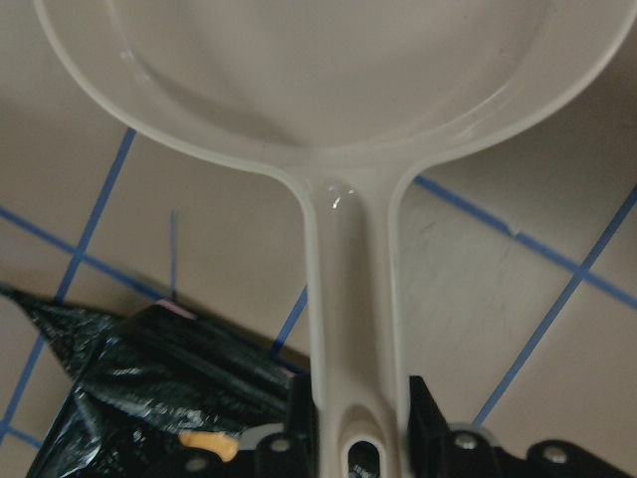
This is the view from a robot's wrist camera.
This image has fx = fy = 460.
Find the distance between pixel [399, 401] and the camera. 13.8 centimeters.
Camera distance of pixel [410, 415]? 14.0 centimeters.
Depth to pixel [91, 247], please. 49.7 centimeters.
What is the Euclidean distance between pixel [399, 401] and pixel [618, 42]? 13.3 centimeters.
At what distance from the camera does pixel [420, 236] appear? 47.7 centimeters.
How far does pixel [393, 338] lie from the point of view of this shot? 14.0 centimeters.
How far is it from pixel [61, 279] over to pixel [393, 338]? 47.8 centimeters.
